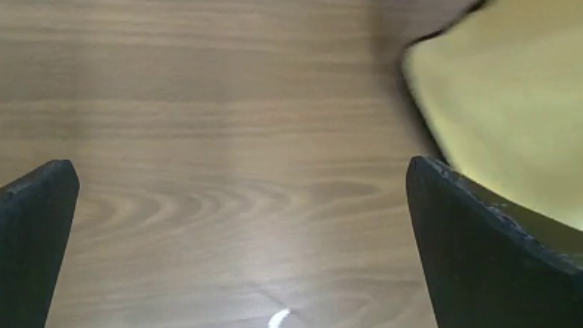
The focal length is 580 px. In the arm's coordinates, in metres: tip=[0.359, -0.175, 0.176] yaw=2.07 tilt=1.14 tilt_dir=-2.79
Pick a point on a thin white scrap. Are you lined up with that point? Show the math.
Thin white scrap: at (281, 315)
Where the gripper would land if lowered vertically: (140, 201)
Gap right in the image ≈ 0.078 m
Gap up in the image ≈ -0.060 m
Image right, in the arm's axes = (cos(yaw), sin(yaw)) = (cos(2.07), sin(2.07)) = (-0.479, 0.878)
Image up, in the arm's axes = (-sin(yaw), cos(yaw)) = (-0.878, -0.479)
Move = gap right · image right + gap up · image up = 0.078 · (-0.479, 0.878) + (-0.060) · (-0.878, -0.479) = (0.015, 0.097) m
Goal = tip + move = (0.359, -0.175) + (0.015, 0.097) = (0.374, -0.078) m
Distance to move = √(0.015² + 0.097²) = 0.098 m
Lined up (within 0.02 m)? 0.098 ≥ 0.02, so no
